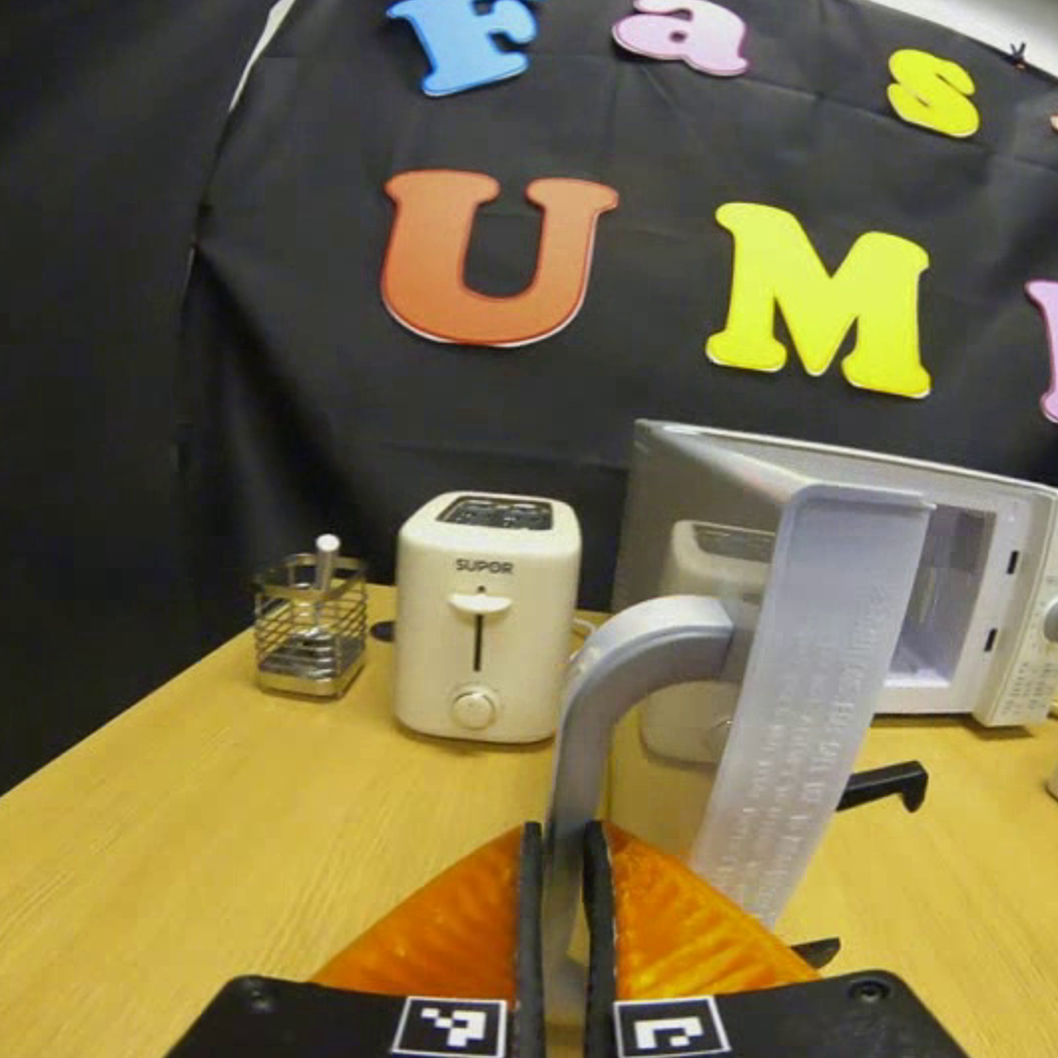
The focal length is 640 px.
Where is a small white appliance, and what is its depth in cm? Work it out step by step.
Location: (491, 544)
Endpoints: (395, 614), (572, 619)
Size in pixels = sqrt((572 - 395)^2 + (619 - 614)^2) = 177 px
Physical size: about 11.2 cm
Depth = focal length * physical size / size in pixels = 640 * 11.2 / 177 = 40.5 cm
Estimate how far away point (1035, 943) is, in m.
0.212
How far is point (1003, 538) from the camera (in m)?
0.428
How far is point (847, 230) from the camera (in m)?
0.749
